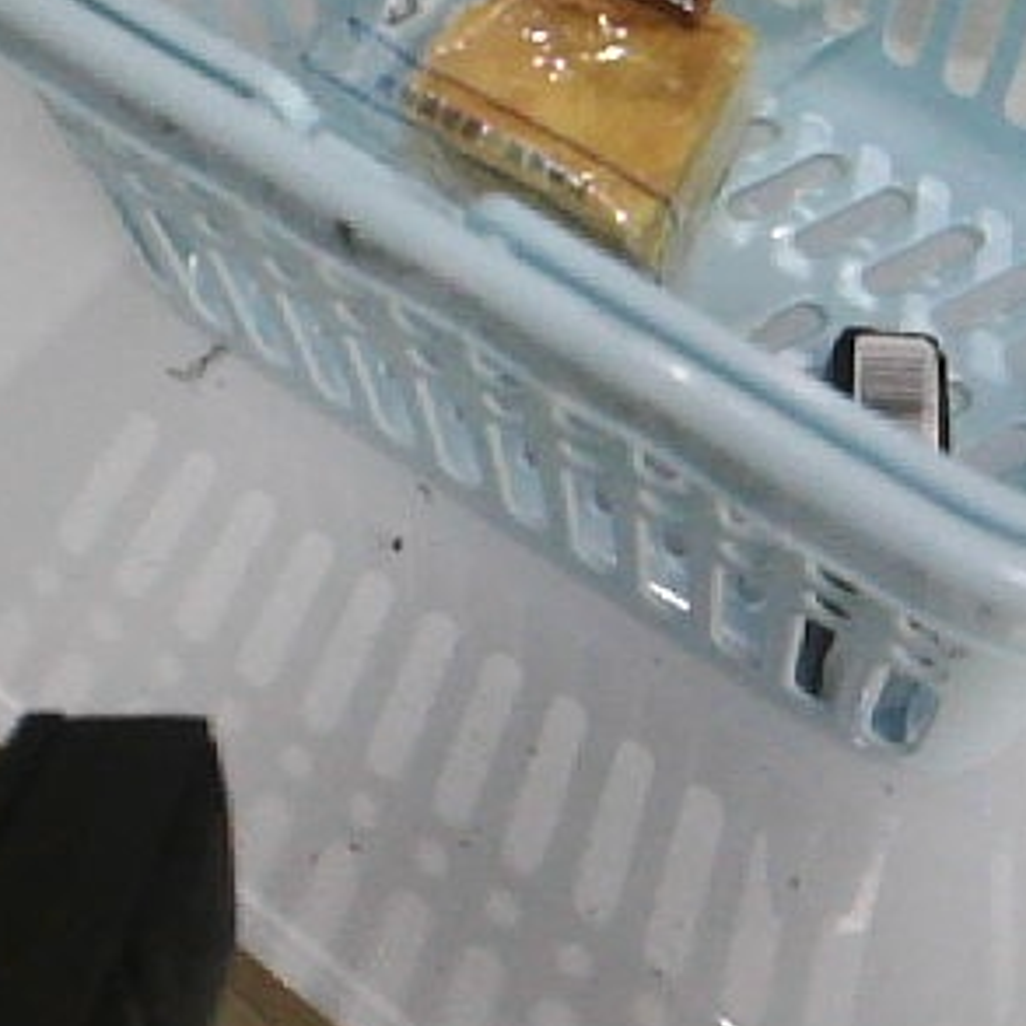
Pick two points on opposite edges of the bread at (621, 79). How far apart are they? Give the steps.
Actual size ~ 7.3 cm
Opposite edges: (472, 5), (725, 131)
Apparent size = sqrt((725 - 472)**2 + (131 - 5)**2) = 283 px
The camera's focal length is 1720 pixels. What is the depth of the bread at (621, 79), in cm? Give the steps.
Distance = focal length * actual size / apparent size = 1720 * 7.3 / 283 = 44.4 cm
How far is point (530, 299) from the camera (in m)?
0.247
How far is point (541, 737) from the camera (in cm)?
40.5
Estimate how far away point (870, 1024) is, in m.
0.376
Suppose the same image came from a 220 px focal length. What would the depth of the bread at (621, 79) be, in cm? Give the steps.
Distance = focal length * actual size / apparent size = 220 * 7.3 / 283 = 5.7 cm
